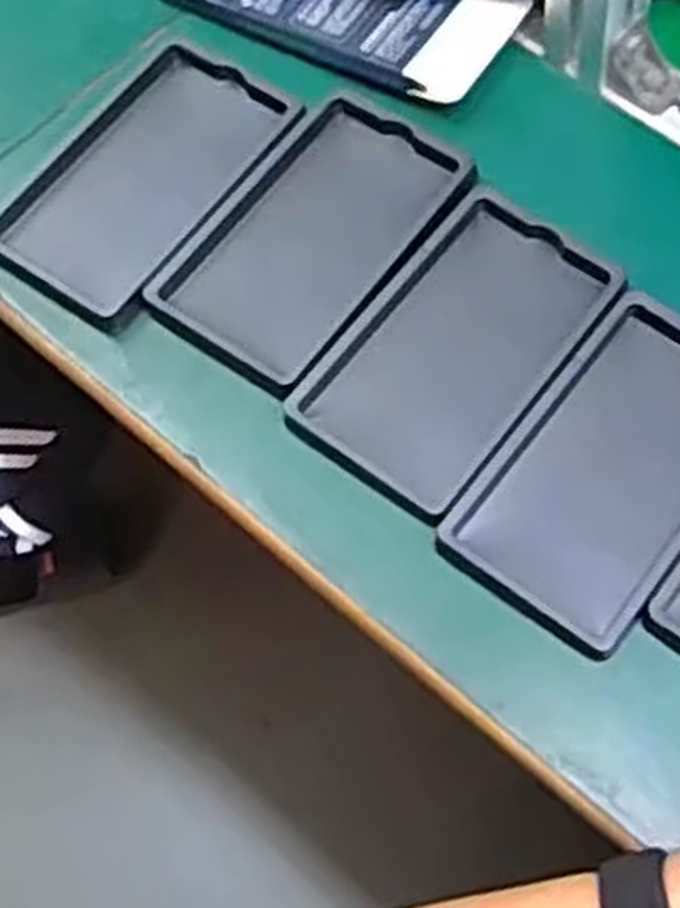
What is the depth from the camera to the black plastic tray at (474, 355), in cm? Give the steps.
Edge pixels: (549, 225), (354, 471)
Real size parallel to the image plane ≈ 15.1 cm
Apparent size = √((549 - 354)² + (471 - 225)²) = 314 px
Focal length ≈ 1210 px
Depth = focal length · real size / apparent size = 1210 · 15.1 / 314 = 58.2 cm
